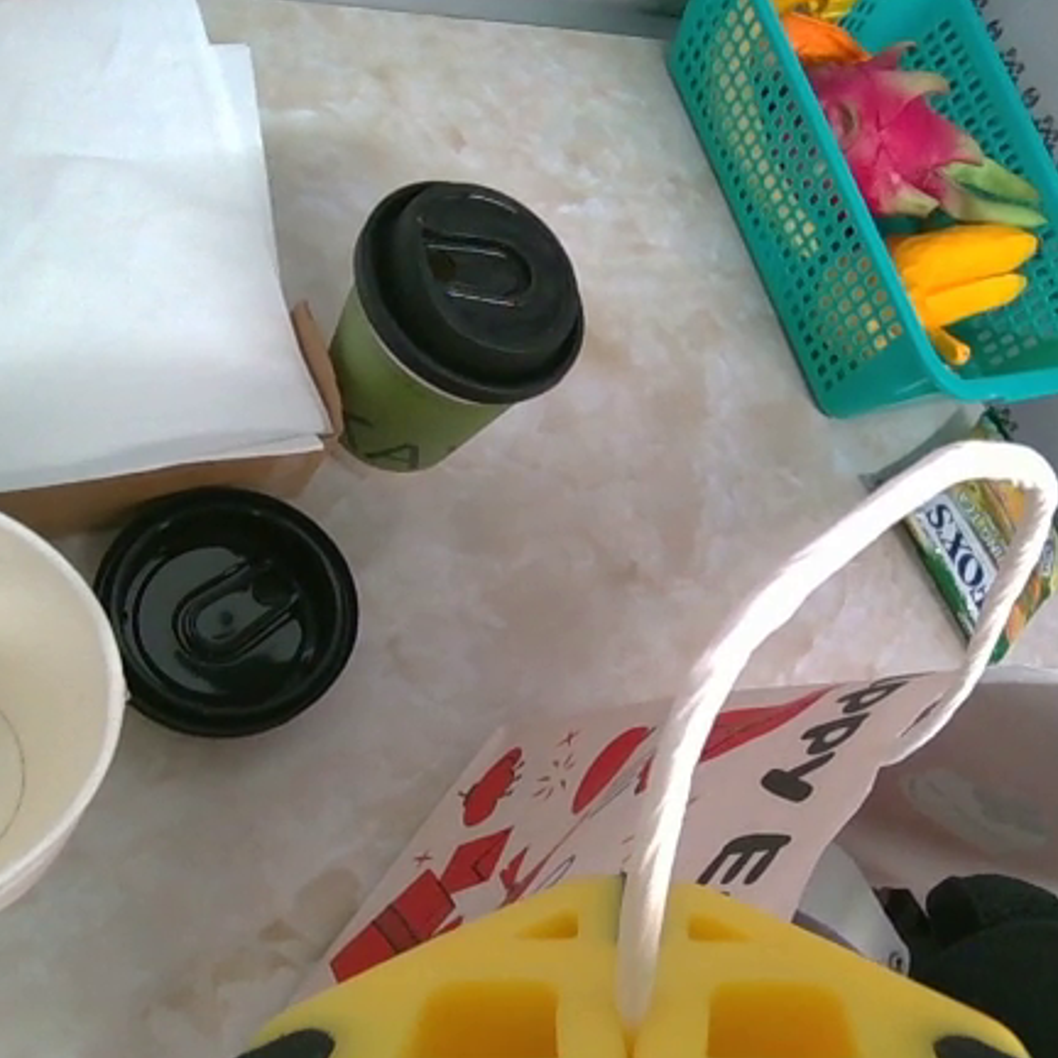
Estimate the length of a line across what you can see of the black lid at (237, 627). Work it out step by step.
Actual size ≈ 9.1 cm
Endpoints: (192, 490), (271, 727)
Size in the image = √((271 − 192)² + (727 − 490)²) = 250 px
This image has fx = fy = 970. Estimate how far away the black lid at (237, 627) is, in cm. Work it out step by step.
Distance from the camera = focal length × actual size ÷ size in the image = 970 × 9.1 ÷ 250 = 35.3 cm
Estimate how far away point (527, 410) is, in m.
0.491
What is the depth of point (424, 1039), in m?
0.069
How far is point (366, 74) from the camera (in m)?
0.506
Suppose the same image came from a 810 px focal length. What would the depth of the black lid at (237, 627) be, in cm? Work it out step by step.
Distance from the camera = focal length × actual size ÷ size in the image = 810 × 9.1 ÷ 250 = 29.5 cm
